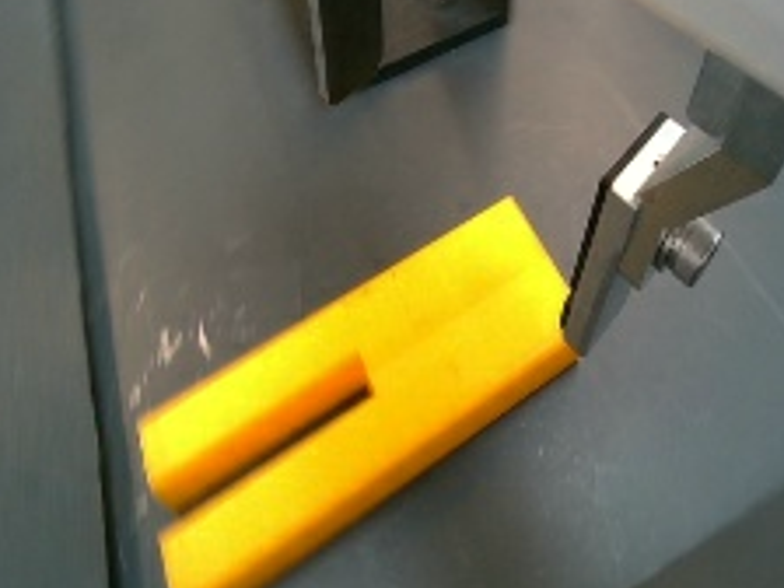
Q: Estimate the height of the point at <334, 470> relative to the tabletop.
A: about 20 millimeters
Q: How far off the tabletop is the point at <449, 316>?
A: about 20 millimeters
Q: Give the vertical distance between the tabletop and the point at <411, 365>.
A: about 20 millimeters
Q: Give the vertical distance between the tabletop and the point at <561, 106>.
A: about 0 millimeters
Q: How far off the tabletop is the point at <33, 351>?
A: about 23 millimeters
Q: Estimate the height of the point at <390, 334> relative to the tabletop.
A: about 20 millimeters
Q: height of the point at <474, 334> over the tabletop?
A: about 20 millimeters
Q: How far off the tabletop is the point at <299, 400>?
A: about 17 millimeters
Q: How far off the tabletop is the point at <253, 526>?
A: about 20 millimeters
